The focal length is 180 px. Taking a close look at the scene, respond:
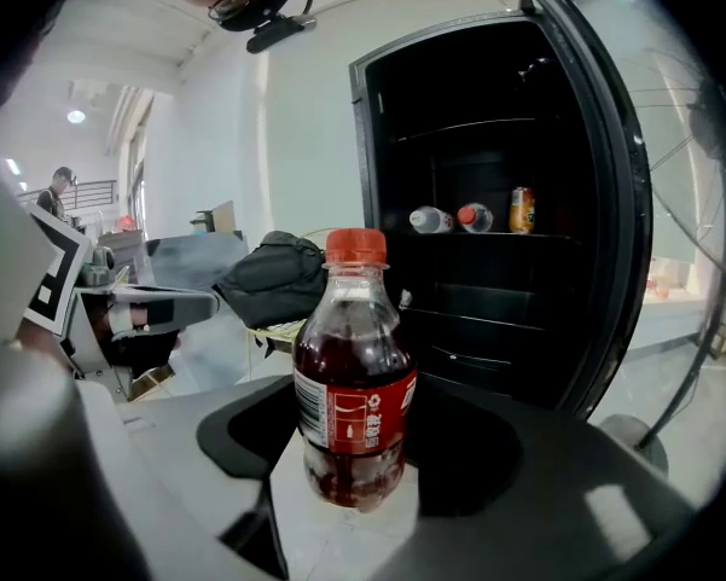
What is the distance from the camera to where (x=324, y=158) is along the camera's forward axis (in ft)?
2.84

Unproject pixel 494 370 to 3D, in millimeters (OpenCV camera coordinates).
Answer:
(436, 264, 502)

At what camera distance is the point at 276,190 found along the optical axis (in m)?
1.00

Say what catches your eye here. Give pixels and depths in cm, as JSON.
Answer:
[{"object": "soda bottle", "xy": [353, 391], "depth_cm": 6.0}, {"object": "black fridge", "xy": [482, 226], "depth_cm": 35.5}]

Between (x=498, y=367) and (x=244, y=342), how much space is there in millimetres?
1221

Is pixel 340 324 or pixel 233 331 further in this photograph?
pixel 233 331

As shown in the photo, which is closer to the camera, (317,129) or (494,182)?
(494,182)

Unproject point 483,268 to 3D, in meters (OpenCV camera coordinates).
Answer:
(0.348, -0.061, 0.469)

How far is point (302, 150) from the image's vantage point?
0.88 metres

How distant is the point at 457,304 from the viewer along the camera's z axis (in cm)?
52.7

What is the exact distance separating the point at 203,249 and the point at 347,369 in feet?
3.31

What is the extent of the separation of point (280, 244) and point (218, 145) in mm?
1041

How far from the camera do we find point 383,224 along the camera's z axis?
307 mm

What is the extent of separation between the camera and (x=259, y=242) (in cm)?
100.9

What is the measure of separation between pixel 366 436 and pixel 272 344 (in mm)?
1279

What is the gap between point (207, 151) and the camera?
33.19 inches

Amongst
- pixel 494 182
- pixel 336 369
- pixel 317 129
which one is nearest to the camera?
pixel 336 369

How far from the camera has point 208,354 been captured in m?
0.71
